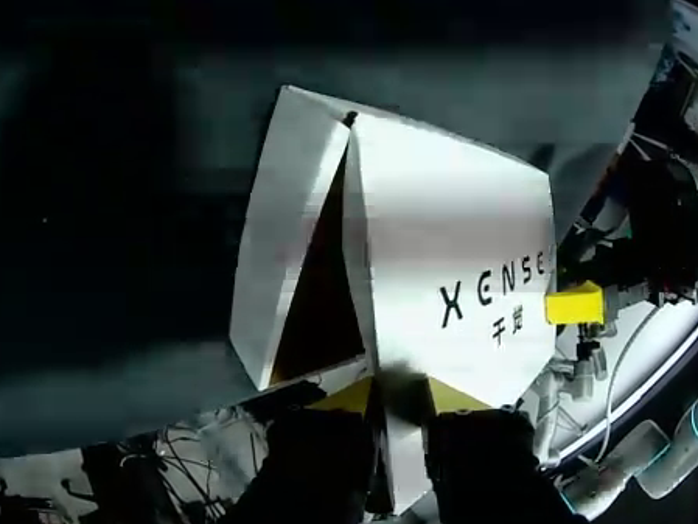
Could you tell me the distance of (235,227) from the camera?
0.142 meters

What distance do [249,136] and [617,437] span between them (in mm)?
5605

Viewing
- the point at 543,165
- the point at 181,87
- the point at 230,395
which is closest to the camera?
the point at 181,87

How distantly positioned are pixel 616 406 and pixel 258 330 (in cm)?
570.3

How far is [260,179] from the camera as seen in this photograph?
0.127m

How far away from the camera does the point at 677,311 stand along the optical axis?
268.1cm

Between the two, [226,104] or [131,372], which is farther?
[131,372]

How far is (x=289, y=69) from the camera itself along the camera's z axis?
0.108 m

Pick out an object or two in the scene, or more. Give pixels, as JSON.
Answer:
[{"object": "lid", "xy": [445, 237]}]

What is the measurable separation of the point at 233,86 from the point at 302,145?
1.43 inches

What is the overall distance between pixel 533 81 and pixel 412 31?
0.131 m

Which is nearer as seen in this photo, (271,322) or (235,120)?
(235,120)

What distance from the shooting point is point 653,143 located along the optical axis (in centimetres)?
245.9

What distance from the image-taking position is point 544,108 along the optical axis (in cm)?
21.8

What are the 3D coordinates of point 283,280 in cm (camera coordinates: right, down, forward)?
(-2.5, 0.7, 12.5)

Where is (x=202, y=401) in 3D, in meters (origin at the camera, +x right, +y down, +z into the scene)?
(-0.111, 0.101, 0.209)

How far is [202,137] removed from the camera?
0.353ft

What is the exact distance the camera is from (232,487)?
806 millimetres
